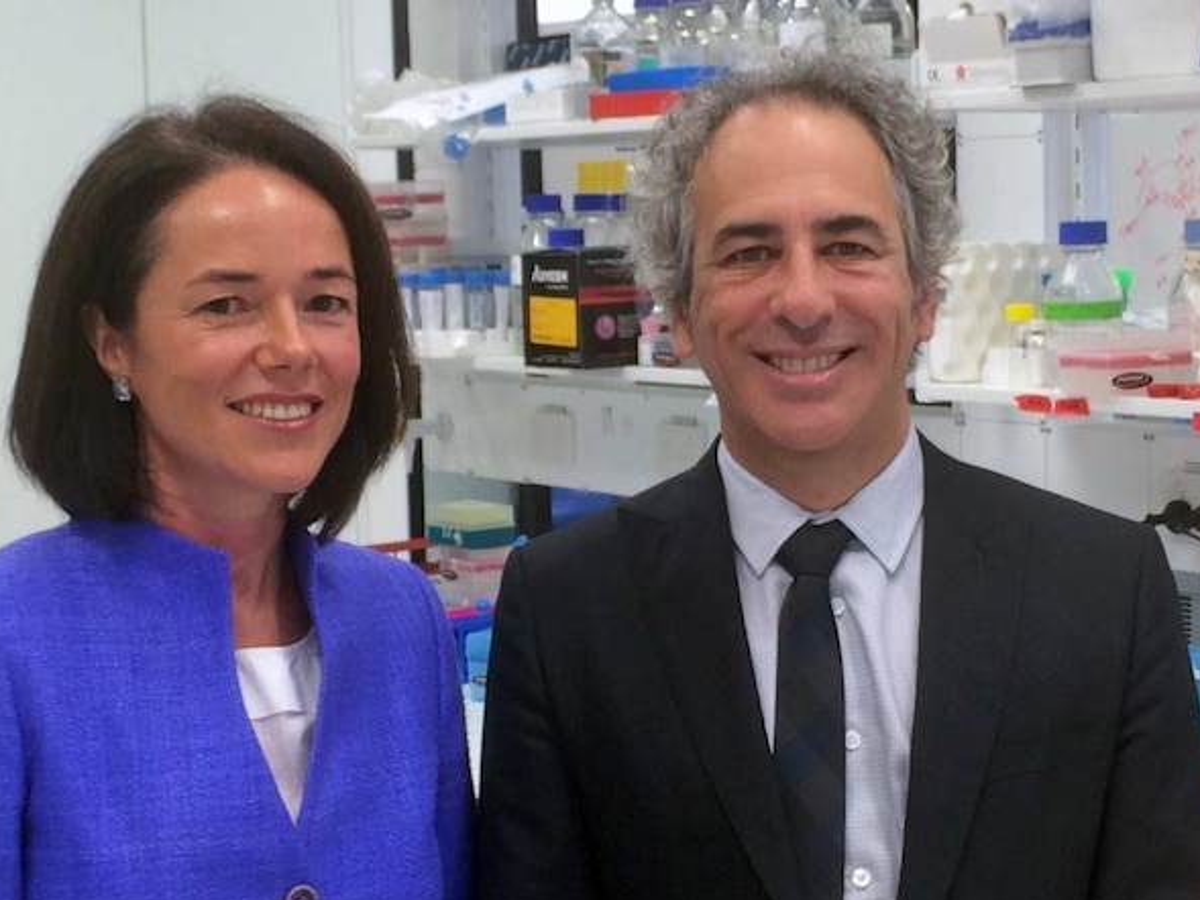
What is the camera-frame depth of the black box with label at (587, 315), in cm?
290.4
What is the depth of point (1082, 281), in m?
2.340
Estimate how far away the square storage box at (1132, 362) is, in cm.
226.2
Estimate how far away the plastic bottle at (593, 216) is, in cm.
306.4
